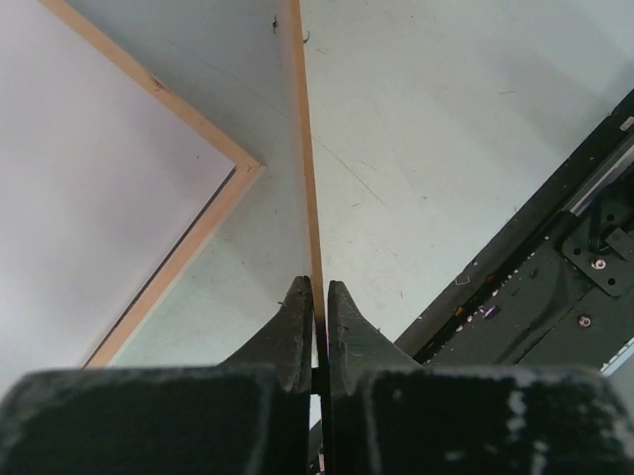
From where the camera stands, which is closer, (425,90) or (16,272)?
(425,90)

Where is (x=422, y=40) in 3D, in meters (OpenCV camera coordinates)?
(0.096, -0.179, 0.381)

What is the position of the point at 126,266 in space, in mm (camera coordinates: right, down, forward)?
(-191, 29, 433)

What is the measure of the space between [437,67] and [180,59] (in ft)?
0.796

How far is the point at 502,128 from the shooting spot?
1.238 feet

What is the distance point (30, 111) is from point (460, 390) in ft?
1.710

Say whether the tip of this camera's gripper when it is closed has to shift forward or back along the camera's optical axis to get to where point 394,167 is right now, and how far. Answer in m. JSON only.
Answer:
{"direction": "forward", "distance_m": 0.243}

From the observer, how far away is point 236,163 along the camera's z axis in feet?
1.294

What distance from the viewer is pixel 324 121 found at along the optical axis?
0.398 meters

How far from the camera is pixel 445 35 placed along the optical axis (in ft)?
1.240

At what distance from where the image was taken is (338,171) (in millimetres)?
400

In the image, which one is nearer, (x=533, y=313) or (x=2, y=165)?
(x=533, y=313)

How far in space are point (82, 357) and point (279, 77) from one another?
0.349m

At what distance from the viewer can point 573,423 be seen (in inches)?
1.21

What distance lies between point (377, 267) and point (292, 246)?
84 millimetres

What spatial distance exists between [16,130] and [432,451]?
53.0cm

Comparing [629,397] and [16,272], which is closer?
[629,397]

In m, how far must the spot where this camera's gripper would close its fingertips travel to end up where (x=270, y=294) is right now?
0.275

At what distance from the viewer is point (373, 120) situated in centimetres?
39.2

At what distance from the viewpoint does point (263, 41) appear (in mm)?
401

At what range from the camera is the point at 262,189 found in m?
0.411

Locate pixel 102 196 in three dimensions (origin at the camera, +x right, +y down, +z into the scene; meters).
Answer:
(-0.214, -0.041, 0.432)

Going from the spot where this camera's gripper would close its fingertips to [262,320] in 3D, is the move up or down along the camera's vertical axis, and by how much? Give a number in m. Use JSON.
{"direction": "down", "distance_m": 0.063}

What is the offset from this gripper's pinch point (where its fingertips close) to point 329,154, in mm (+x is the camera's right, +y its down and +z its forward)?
(8, -96, 251)

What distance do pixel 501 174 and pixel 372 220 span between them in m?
0.124
